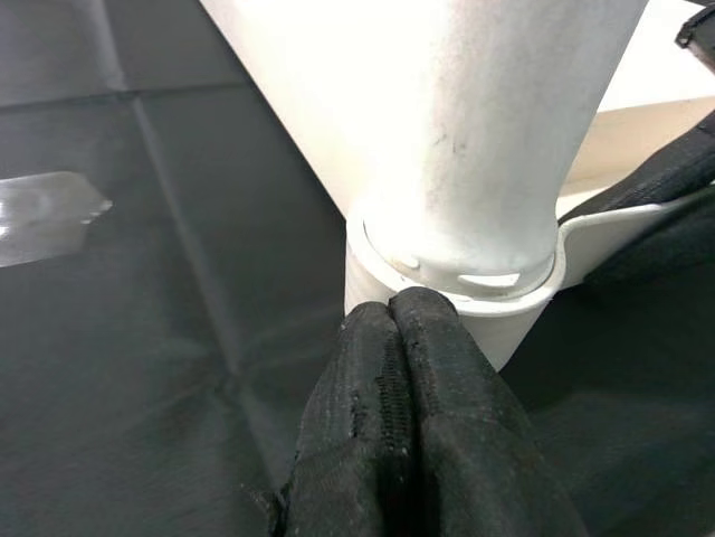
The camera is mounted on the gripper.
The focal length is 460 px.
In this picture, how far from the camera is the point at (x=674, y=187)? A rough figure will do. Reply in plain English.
Measured from the camera, the point at (x=674, y=187) is 14 cm away.

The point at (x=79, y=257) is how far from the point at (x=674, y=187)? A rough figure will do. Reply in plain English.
Between the point at (x=674, y=187) and the point at (x=79, y=257), the distance is 24 cm.

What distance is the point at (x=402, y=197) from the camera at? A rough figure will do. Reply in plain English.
The distance between the lens and the point at (x=402, y=197) is 10 cm.

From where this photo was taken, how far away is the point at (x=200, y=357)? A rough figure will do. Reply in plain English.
The depth of the point at (x=200, y=357) is 18 cm.

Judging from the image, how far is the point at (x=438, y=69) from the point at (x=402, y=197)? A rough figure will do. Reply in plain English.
A string stretched from the point at (x=438, y=69) to the point at (x=402, y=197) would measure 3 cm.

